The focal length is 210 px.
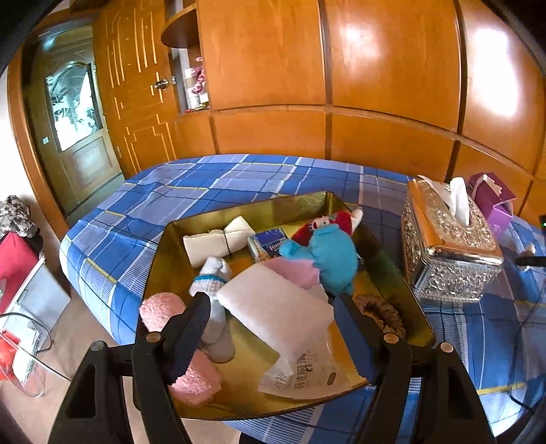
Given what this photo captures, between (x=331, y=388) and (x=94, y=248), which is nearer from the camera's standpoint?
(x=331, y=388)

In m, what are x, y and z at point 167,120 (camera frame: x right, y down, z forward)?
(-0.648, -0.736, 1.044)

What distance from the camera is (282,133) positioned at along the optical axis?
22.20 inches

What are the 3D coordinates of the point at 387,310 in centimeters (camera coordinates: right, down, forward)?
(12.6, 7.8, 19.4)

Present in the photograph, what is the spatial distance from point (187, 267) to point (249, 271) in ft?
0.455

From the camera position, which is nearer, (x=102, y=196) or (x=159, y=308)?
(x=159, y=308)

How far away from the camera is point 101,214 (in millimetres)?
469

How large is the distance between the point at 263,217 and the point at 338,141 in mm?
359

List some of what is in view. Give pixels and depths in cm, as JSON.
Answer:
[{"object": "ornate tissue box", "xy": [450, 253], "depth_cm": 15.1}, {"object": "gold tray", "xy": [164, 253], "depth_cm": 27.5}]

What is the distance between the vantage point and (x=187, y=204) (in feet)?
1.438

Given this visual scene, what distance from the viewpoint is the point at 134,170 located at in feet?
4.699

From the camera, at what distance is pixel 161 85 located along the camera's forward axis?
87.9 centimetres

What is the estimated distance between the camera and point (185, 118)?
25.00 inches

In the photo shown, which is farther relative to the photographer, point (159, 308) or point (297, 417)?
point (159, 308)

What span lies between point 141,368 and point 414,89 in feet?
2.111

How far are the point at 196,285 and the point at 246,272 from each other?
0.190 ft

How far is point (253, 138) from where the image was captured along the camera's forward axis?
1.985ft

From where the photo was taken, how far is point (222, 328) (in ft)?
0.662
